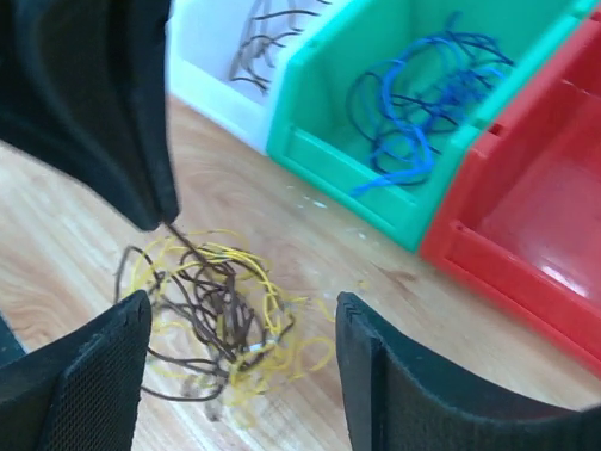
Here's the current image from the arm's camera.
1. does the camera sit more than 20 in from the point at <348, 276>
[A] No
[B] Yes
A
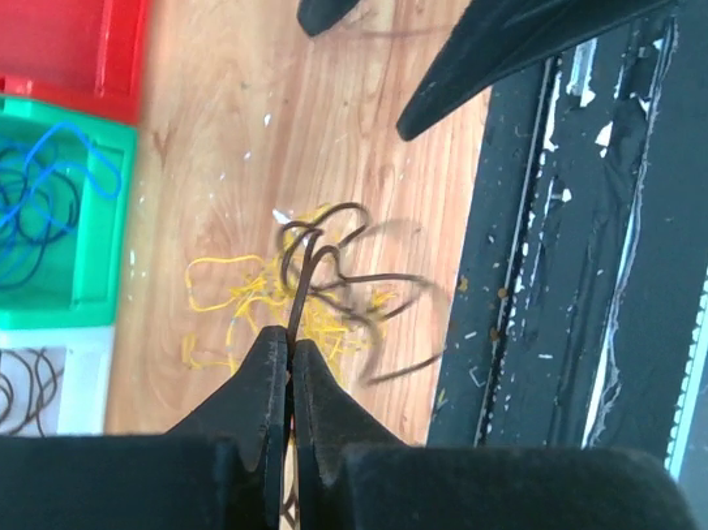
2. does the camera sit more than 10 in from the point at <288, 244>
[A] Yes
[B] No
A
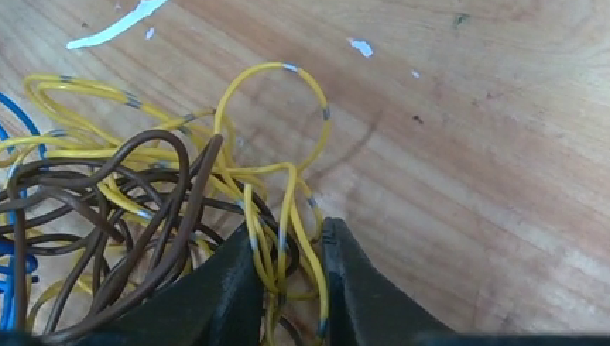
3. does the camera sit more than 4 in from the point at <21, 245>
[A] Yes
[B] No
A
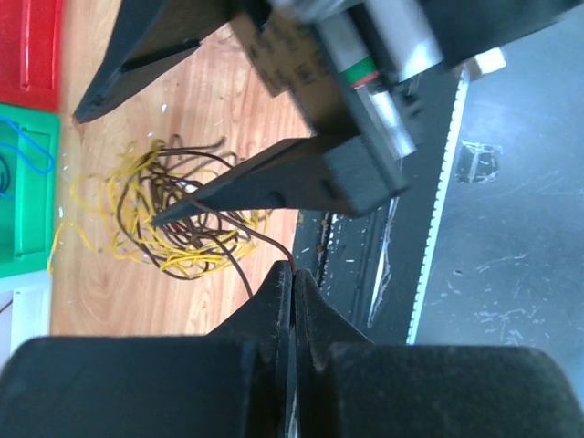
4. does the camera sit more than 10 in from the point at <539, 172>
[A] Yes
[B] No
A
